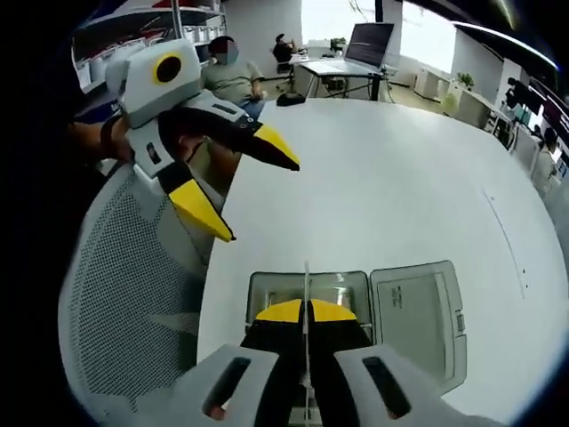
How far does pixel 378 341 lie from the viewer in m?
0.140

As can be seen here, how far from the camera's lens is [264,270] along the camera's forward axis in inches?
9.16

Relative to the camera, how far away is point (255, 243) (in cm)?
25.8

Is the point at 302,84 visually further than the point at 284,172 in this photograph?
Yes

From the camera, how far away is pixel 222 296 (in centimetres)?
21.3

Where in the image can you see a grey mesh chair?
[133,294]

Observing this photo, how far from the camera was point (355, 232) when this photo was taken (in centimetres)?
25.9

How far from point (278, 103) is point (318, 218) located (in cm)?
49.2

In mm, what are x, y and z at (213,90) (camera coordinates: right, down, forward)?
(-629, -941, 1066)

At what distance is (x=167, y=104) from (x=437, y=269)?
0.333 meters

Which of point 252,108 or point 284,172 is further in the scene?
point 252,108

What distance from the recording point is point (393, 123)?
472 mm

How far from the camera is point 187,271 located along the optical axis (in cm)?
23.3

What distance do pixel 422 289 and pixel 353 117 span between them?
0.490 metres

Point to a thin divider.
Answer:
(307, 277)

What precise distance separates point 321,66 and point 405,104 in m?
3.115

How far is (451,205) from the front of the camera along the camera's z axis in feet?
0.904

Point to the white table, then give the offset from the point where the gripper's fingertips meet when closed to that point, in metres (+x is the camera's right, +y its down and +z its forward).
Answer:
(410,161), offset (0.237, -0.178, 0.227)

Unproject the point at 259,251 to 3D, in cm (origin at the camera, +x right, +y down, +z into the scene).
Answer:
(-5.3, 4.7, 25.0)

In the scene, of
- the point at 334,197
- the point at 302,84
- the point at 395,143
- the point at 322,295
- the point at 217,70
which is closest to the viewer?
the point at 322,295
